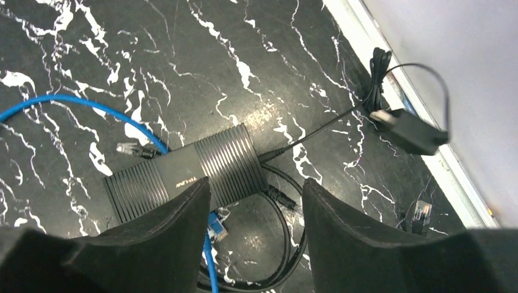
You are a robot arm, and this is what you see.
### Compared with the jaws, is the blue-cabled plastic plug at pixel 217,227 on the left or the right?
left

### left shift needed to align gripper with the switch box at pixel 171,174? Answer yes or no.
Yes.

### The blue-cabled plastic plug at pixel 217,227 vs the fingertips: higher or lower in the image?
Lower.

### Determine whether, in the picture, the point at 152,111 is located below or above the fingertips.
Above.

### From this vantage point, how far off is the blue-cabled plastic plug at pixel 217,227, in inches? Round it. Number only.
11

